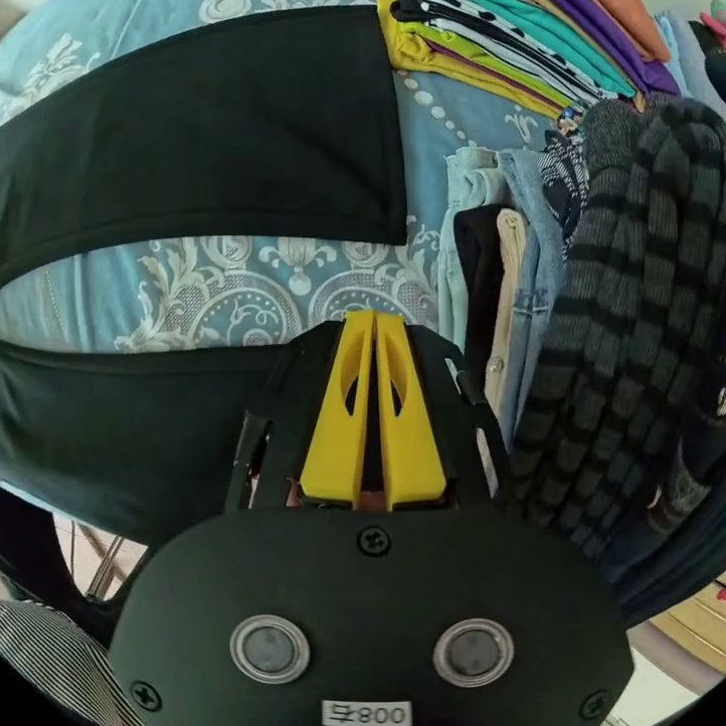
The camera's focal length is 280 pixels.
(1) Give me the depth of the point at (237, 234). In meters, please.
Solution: approx. 0.221 m
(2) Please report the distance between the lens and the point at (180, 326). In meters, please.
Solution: approx. 0.232 m
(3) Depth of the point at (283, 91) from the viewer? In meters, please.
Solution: approx. 0.189 m
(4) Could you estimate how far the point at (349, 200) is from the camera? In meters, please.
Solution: approx. 0.232 m
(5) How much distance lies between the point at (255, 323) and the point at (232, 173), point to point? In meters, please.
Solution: approx. 0.142 m
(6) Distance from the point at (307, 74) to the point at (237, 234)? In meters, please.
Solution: approx. 0.188 m
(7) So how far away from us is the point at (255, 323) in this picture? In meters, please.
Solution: approx. 0.246 m
